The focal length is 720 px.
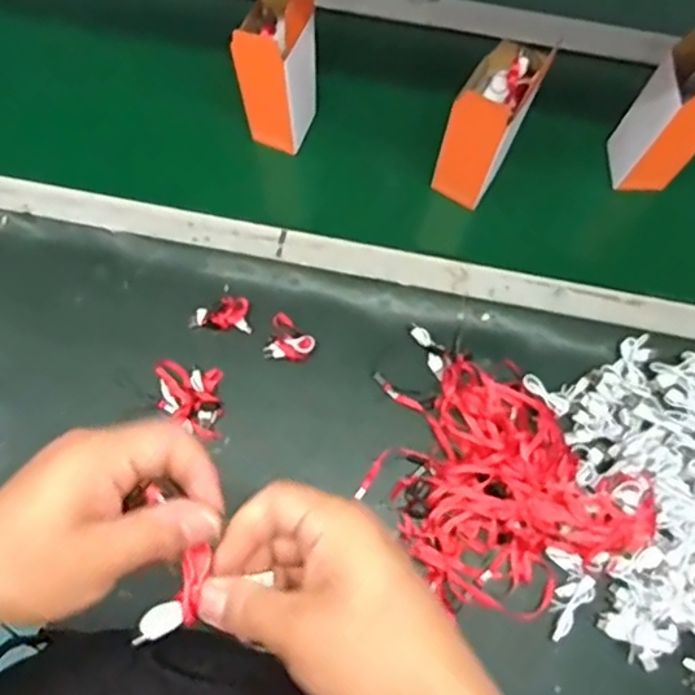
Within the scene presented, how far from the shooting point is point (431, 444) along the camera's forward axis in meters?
0.752

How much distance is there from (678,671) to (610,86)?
0.619 m

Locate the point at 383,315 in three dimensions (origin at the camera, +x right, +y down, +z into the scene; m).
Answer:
(0.038, -0.035, 0.781)

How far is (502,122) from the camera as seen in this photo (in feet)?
2.164

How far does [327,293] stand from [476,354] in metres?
0.173

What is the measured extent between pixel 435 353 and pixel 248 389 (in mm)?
202

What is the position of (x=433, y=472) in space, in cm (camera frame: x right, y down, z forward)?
(8.6, 12.5, 73.6)

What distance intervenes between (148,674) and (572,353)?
53.4 centimetres

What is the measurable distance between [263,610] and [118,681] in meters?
0.118

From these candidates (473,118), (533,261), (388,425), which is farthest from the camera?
(533,261)

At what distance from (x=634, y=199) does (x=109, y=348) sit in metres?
0.655

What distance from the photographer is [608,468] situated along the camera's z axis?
0.734 meters

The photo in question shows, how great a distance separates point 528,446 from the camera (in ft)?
2.328

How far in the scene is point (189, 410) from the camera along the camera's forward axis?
0.744 m

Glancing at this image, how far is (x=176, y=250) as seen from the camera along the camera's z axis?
803mm

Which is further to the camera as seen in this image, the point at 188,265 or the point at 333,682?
the point at 188,265

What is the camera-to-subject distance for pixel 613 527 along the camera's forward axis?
2.253 ft

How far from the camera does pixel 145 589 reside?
0.738m

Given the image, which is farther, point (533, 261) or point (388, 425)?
point (533, 261)

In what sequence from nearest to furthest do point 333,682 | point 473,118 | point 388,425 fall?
point 333,682 → point 473,118 → point 388,425

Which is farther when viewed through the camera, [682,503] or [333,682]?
[682,503]

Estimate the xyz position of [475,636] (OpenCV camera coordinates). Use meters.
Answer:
(0.121, 0.273, 0.704)

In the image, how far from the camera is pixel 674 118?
68.1 centimetres
